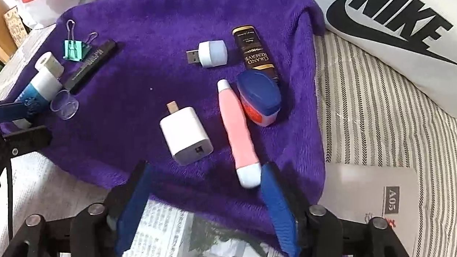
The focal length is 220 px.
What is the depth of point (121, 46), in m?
0.246
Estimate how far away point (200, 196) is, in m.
0.116
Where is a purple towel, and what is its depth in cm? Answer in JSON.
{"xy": [113, 131], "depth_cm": 18.6}
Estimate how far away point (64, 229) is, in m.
0.061
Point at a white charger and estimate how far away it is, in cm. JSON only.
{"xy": [186, 137], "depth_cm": 14.2}
